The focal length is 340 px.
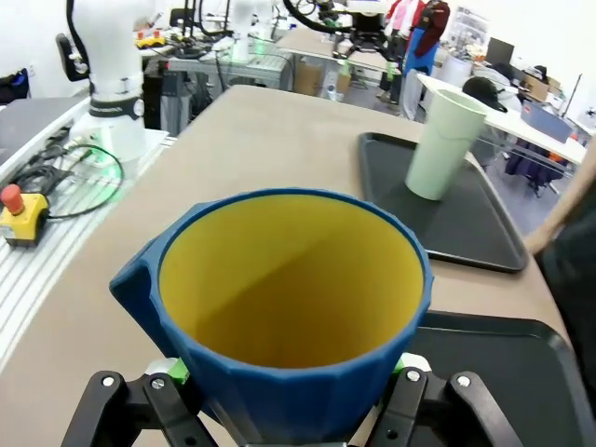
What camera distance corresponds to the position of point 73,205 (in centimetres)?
55.6

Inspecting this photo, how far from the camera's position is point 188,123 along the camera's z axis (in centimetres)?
203.5

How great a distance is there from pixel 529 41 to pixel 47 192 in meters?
4.97

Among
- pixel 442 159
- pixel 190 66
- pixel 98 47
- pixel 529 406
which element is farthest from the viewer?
pixel 190 66

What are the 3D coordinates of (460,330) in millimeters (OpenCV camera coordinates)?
(167, 102, 310)

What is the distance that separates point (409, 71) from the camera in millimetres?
3171

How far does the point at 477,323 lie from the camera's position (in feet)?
1.02

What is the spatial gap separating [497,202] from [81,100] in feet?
3.56

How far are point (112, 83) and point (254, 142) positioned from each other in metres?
0.34

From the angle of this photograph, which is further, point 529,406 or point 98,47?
point 98,47

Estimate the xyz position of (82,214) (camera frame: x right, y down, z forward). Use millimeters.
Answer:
(-405, -30, 540)

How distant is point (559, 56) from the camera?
9.462 feet

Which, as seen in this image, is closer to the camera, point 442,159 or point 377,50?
point 442,159

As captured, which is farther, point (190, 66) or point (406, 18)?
point (406, 18)

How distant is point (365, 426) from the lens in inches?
8.87

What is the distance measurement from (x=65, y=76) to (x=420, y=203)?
11.039ft

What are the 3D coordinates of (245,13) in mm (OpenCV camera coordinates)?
(-265, -1074, 1410)

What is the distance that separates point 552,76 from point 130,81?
462.1cm

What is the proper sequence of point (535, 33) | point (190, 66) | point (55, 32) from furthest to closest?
1. point (535, 33)
2. point (55, 32)
3. point (190, 66)

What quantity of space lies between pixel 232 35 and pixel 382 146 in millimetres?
1317

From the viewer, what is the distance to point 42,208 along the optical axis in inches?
18.44

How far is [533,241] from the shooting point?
1.910 feet

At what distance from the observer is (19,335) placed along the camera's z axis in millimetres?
336
